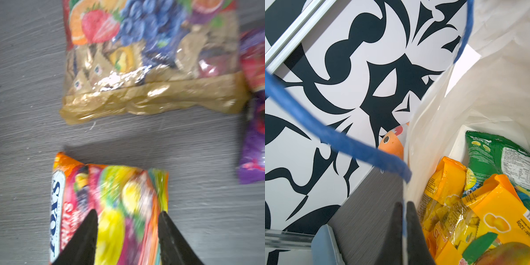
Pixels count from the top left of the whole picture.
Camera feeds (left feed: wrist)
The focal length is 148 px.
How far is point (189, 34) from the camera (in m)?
0.133
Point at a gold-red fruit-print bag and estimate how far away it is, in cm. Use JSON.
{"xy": [150, 57], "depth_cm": 14.0}
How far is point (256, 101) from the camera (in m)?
0.150
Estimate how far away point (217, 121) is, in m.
0.167
